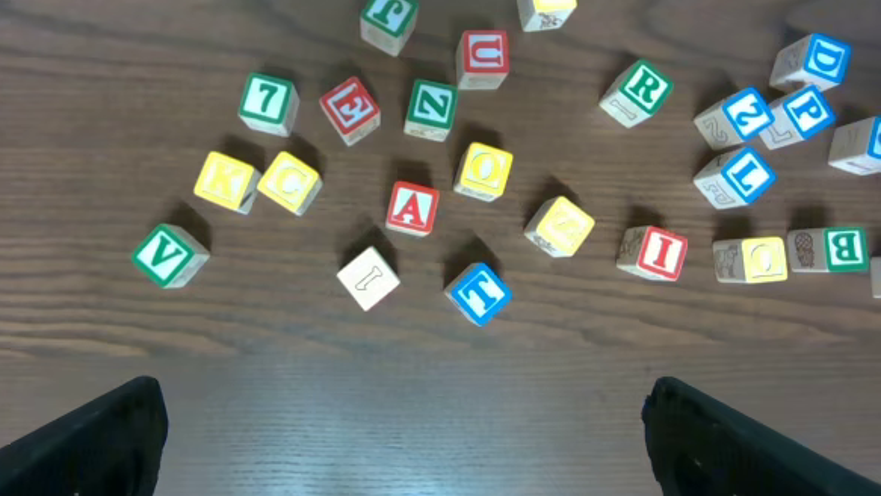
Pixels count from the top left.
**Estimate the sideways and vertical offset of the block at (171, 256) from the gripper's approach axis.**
14.3 cm left, 7.5 cm down

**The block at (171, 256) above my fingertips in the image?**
yes

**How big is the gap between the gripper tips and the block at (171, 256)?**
25.4 cm

